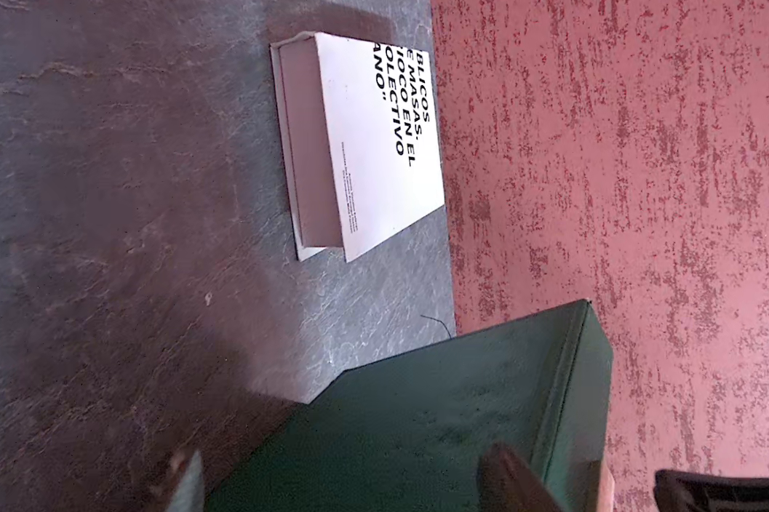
If the gripper moves 700 mm in the direction it points, is it still short of the white book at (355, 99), or not?
No
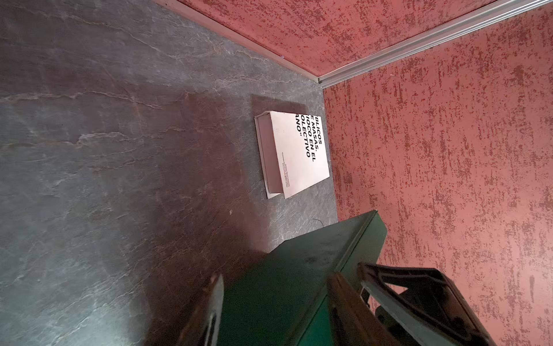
If the gripper moves 200 mm in the direction it points, is it still short of the white book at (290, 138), or not?
Yes
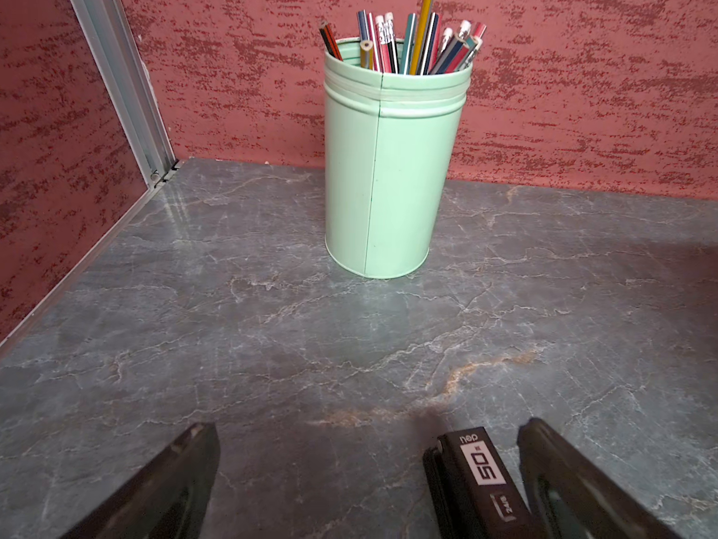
If the gripper moves 70 mm in the direction it points, is it still short of the mint green pencil cup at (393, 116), or not?
Yes
